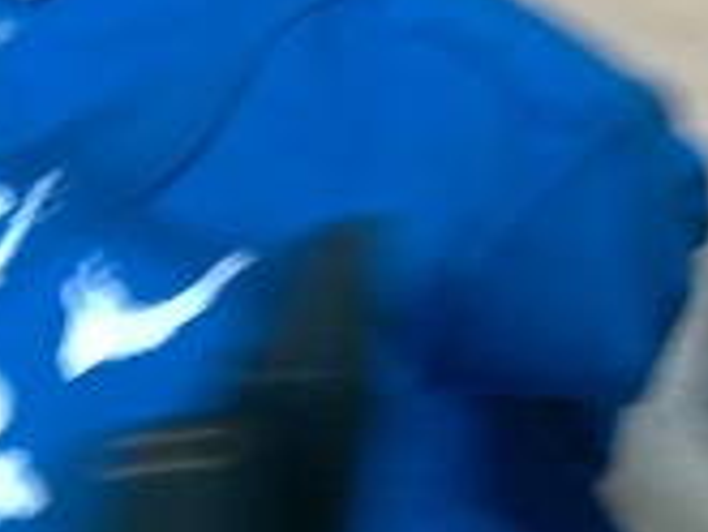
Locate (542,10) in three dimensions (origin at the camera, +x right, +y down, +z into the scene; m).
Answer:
(0.034, -0.046, 0.164)

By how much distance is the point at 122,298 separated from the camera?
160mm

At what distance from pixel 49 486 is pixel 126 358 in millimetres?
22

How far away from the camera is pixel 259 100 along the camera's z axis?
17.1cm

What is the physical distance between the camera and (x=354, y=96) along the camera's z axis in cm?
16.2

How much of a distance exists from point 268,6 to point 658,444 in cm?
10.7

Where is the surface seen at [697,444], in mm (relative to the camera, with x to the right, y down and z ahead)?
(53, 28, 141)

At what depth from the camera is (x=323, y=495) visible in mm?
75

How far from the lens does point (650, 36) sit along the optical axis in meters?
0.173

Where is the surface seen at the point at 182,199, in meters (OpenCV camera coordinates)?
(-0.029, -0.012, 0.167)

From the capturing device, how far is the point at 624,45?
0.173m

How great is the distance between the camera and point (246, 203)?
0.164 m

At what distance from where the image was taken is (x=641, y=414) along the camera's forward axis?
0.142 metres

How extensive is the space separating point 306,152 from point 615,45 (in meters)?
0.063

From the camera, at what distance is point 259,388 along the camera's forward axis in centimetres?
7.2

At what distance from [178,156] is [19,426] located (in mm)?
51

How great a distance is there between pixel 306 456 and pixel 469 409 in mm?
59
